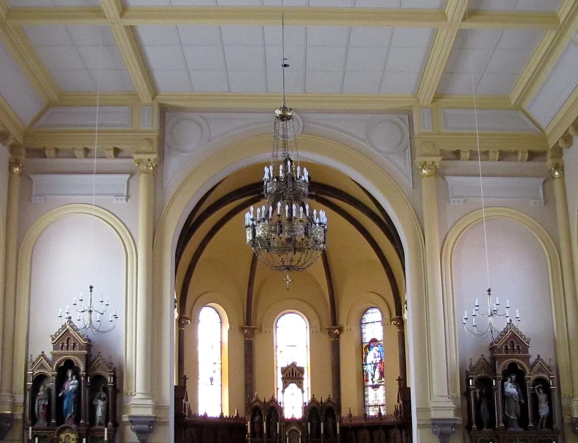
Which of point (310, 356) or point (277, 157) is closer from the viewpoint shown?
point (277, 157)

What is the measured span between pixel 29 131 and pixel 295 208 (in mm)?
7631

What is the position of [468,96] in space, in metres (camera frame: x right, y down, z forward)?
(3.85, -2.67, 18.22)

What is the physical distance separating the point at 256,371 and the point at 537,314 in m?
12.1

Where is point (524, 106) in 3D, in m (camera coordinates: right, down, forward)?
(5.02, -2.45, 18.09)

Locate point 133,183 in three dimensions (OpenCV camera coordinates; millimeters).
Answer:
(-3315, -812, 17946)

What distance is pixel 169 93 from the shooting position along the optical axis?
18.1m

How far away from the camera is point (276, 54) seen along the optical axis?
16533 mm

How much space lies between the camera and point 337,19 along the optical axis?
14792 mm

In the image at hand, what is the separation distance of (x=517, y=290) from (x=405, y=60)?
529 cm

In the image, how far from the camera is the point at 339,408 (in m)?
26.1

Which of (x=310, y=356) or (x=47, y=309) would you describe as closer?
(x=47, y=309)

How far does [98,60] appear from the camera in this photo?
16617mm

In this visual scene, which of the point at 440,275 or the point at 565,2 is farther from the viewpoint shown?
the point at 440,275

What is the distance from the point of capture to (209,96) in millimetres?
18171

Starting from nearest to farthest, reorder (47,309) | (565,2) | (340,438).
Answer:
(565,2), (47,309), (340,438)

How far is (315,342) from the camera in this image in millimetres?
27814

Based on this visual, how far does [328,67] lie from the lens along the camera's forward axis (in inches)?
669

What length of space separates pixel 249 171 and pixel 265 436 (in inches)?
312

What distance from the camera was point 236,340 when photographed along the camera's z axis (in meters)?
27.4

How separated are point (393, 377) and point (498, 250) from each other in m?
9.32

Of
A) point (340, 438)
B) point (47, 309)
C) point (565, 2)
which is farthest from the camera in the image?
point (340, 438)

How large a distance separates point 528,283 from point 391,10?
21.4 feet
